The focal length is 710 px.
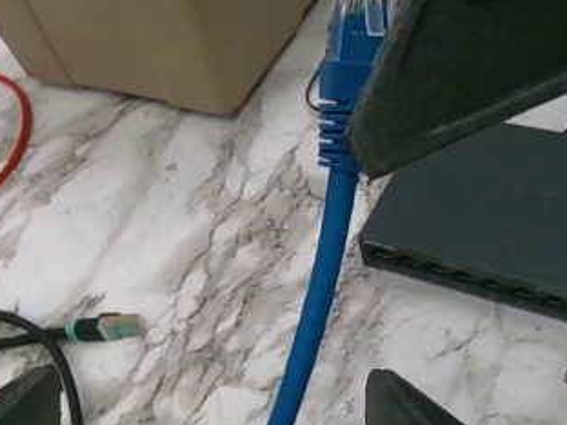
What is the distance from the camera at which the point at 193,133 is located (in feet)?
1.62

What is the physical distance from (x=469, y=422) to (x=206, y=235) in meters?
0.19

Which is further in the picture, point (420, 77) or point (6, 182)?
point (6, 182)

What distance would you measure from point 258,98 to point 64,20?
139mm

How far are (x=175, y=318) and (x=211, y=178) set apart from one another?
106 millimetres

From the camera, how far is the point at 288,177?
0.45 m

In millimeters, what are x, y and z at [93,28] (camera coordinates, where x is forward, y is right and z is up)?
(472, -124, 119)

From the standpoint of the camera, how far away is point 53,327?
396mm

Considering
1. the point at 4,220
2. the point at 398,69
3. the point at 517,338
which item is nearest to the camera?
the point at 398,69

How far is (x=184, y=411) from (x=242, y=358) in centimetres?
4.1

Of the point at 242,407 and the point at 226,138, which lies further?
the point at 226,138

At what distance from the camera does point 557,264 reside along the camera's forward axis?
33.8cm

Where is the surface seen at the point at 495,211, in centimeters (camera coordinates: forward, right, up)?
(36.5, 10.6, 0.0)

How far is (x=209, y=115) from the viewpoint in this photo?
503 millimetres

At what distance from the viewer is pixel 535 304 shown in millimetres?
344

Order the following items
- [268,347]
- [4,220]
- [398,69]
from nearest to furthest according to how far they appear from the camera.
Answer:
[398,69]
[268,347]
[4,220]

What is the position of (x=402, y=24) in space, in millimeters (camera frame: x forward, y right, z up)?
(140, 22, 35)

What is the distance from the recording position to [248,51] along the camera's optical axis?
1.560 ft

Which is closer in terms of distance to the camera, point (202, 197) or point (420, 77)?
point (420, 77)

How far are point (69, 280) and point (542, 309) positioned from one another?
0.27 meters

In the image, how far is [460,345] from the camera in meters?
0.35

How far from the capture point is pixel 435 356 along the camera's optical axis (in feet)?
1.13

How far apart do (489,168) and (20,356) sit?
0.920ft
